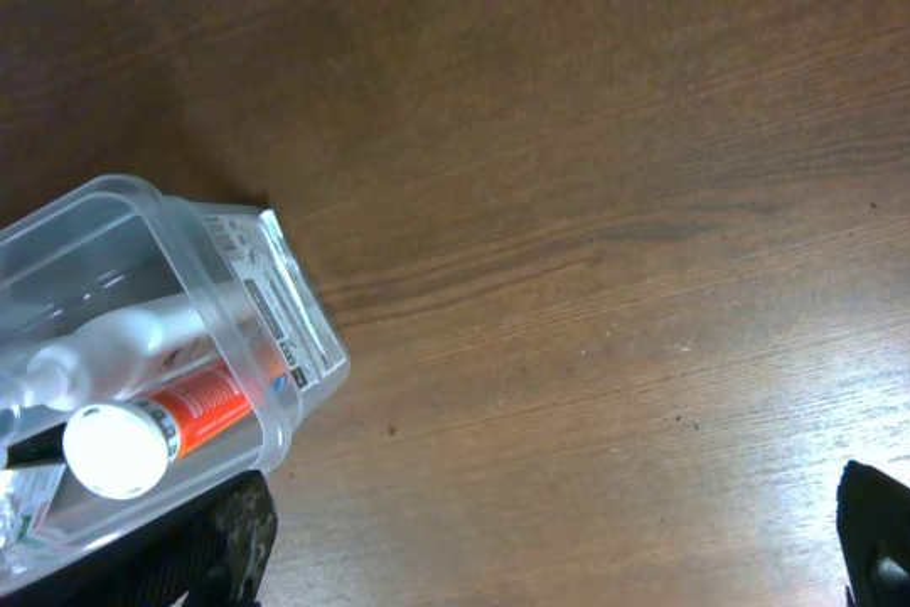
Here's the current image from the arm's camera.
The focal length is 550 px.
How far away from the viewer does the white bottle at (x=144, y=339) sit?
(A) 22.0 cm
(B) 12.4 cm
A
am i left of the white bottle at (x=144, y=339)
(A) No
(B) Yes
A
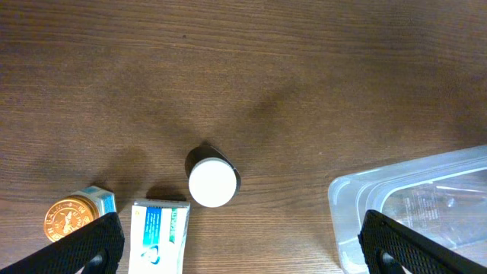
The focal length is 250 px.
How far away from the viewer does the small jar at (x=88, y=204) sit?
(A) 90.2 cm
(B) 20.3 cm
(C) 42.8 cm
B
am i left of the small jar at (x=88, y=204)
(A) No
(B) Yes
A
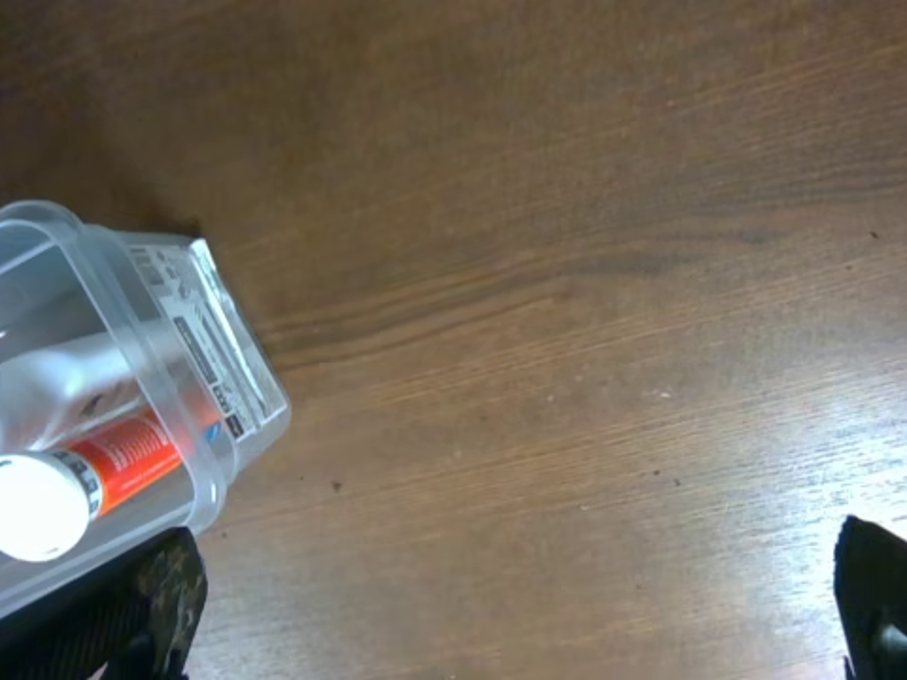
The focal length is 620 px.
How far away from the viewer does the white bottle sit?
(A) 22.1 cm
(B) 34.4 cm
A
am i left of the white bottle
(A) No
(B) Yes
A
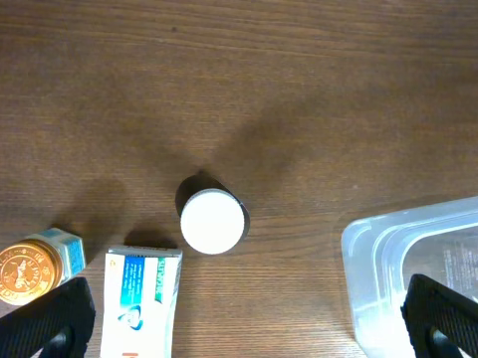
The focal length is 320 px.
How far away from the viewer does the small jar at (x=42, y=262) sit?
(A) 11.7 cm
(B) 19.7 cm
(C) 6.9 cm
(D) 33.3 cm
B
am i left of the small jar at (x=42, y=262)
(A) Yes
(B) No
B
